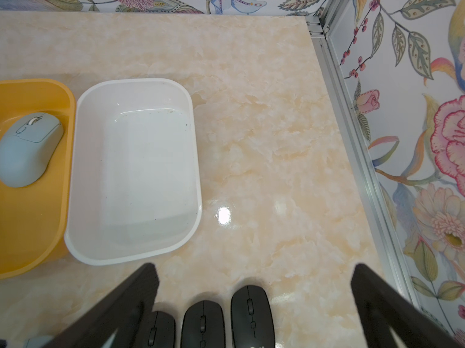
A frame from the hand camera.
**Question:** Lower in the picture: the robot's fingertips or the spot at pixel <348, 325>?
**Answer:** the spot at pixel <348, 325>

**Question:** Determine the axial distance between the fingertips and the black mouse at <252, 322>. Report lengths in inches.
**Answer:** 3.7 inches

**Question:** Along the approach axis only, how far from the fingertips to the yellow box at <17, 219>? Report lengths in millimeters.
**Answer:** 164 millimeters

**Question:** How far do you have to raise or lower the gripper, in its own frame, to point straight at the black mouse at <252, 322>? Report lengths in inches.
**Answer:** down by 8.6 inches

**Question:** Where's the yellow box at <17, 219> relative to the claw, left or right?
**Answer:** left

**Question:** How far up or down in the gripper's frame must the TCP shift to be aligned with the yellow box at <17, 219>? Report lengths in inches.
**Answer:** down by 4.5 inches

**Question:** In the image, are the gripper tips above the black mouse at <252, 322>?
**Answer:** yes

